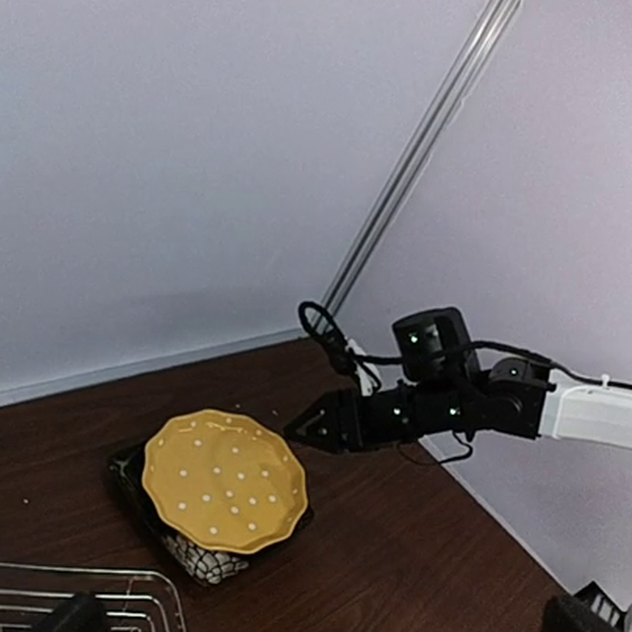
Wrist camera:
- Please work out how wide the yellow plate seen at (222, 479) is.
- Roughly 18.9 cm
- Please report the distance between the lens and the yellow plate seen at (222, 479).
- Roughly 59.1 cm
